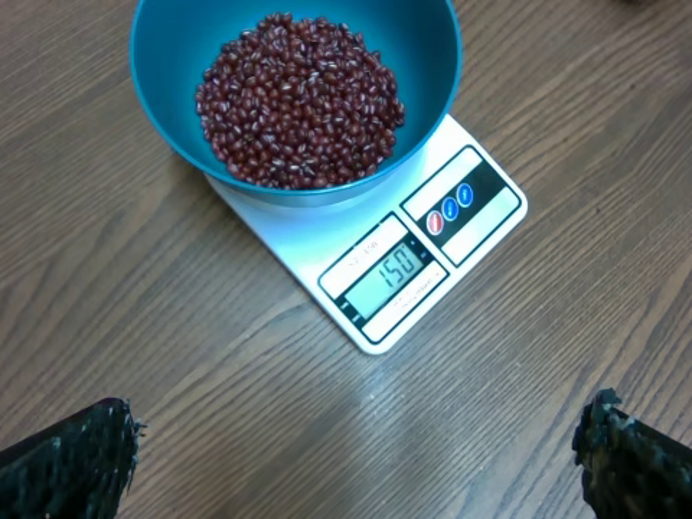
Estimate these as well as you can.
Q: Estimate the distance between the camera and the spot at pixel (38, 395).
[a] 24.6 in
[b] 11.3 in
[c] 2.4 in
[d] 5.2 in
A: b
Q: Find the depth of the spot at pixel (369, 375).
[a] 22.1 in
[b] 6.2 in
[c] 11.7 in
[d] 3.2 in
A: c
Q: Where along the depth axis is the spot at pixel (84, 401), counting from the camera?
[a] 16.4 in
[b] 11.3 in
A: b
